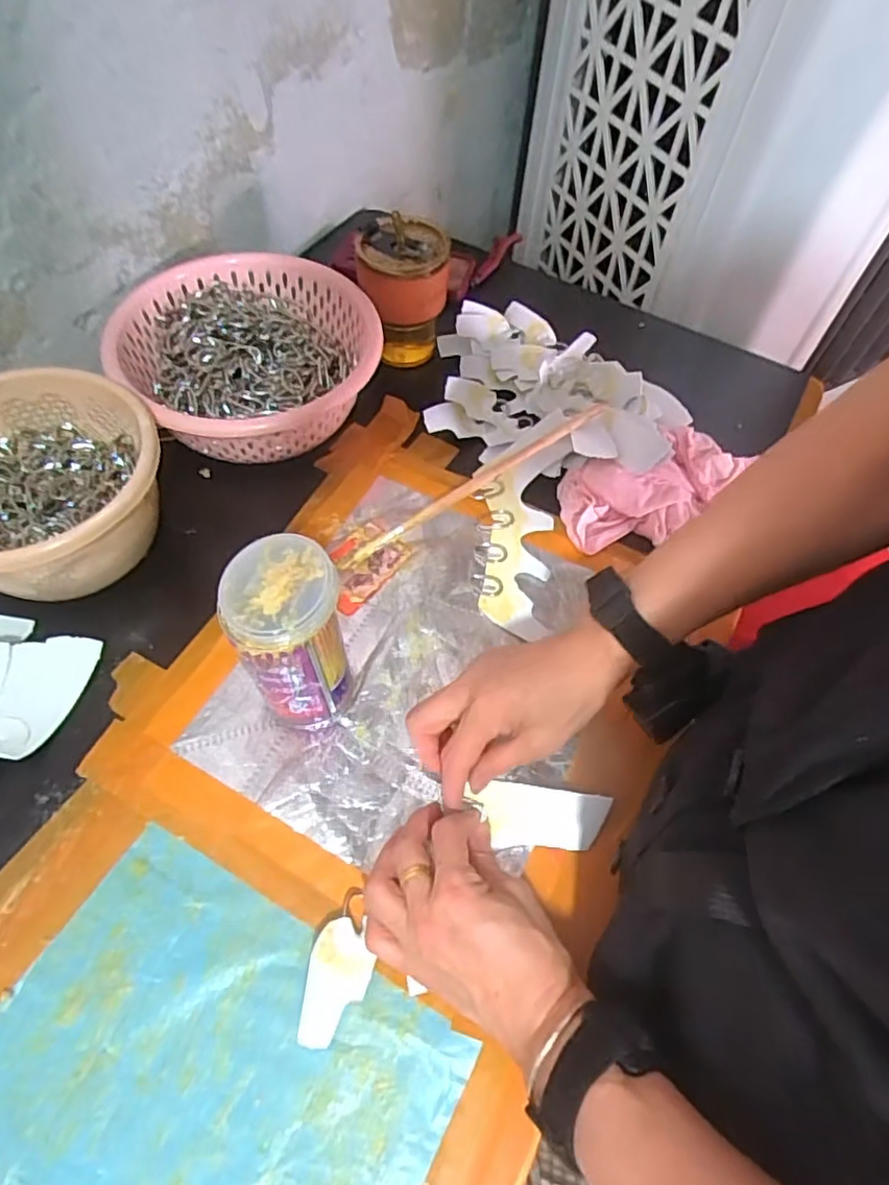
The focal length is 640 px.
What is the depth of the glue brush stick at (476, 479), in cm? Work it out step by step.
Opposite edges: (340, 566), (602, 404)
Physical size ~ 26.5 cm
Apparent size = sqrt((602 - 340)**2 + (566 - 404)**2) = 308 px
Distance = focal length * physical size / apparent size = 640 * 26.5 / 308 = 55.1 cm
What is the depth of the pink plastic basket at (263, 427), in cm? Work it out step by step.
Opposite edges: (100, 359), (381, 359)
Physical size ~ 25.6 cm
Apparent size = 381 - 100 = 281 px
Distance = focal length * physical size / apparent size = 640 * 25.6 / 281 = 58.3 cm
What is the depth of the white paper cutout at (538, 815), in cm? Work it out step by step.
Opposite edges: (467, 802), (612, 802)
Physical size ~ 9.5 cm
Apparent size = 612 - 467 = 145 px
Distance = focal length * physical size / apparent size = 640 * 9.5 / 145 = 41.9 cm
